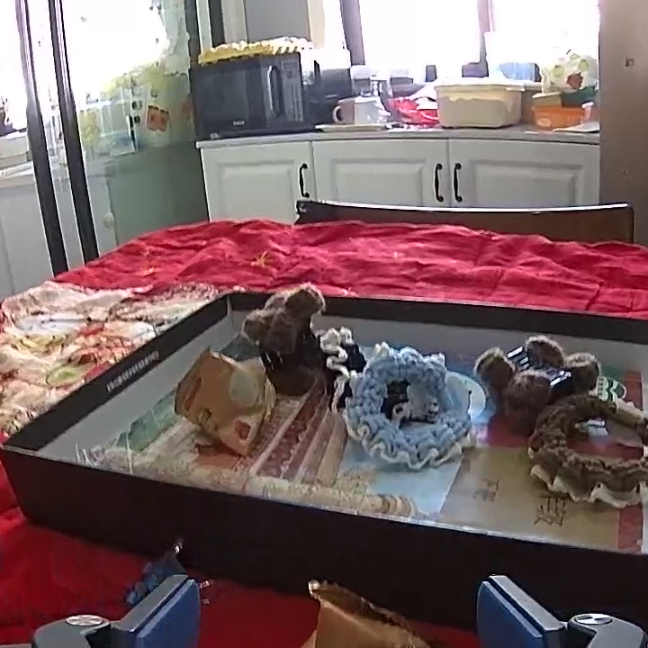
Operator: How far does the blue crocheted scrunchie lie from the point of view of this shot? Measure in centimeters. A rough figure will do. Leave out the unit.
Robot: 30
Operator: How far does the small brown plush bear seen at x=526, y=380 lie from the point of view of this shot? Measure in centimeters. A rough figure will do. Leave out the unit.
Robot: 30
Operator: Grasp planning: width of the blue crocheted scrunchie? Measure in centimeters. A rough figure will do. Leave out the unit.
Robot: 6
